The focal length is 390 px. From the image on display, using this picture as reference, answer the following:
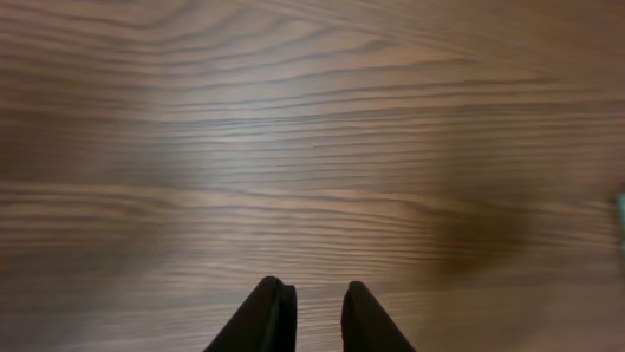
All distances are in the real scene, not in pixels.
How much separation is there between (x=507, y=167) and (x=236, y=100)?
0.26 meters

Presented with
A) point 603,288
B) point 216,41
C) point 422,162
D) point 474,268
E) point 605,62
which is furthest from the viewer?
point 603,288

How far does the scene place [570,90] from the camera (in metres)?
0.38

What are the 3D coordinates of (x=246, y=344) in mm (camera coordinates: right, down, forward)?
(-11, 28, 64)

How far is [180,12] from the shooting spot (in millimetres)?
238

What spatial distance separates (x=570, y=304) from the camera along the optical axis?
1.367 ft

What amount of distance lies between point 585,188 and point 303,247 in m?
0.33

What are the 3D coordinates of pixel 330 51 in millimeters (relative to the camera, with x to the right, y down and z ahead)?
(13, -92, 280)

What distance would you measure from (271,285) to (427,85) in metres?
0.27

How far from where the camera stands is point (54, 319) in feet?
0.76

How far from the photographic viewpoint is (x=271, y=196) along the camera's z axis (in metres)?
0.27

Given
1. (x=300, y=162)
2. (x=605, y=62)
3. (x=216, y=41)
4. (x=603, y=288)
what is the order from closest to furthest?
(x=216, y=41), (x=300, y=162), (x=605, y=62), (x=603, y=288)

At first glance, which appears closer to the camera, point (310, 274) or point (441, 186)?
point (310, 274)

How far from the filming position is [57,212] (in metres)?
0.23

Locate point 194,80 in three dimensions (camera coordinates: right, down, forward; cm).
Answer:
(-7.6, -6.2, 24.6)

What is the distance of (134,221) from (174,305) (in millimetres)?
63

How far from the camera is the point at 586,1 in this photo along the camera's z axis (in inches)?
14.98

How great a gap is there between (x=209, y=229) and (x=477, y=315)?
26.7 cm

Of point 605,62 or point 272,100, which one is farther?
point 605,62

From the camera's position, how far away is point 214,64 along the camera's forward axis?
9.84 inches

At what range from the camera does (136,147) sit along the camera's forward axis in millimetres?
238

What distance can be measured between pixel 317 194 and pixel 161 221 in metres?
0.11
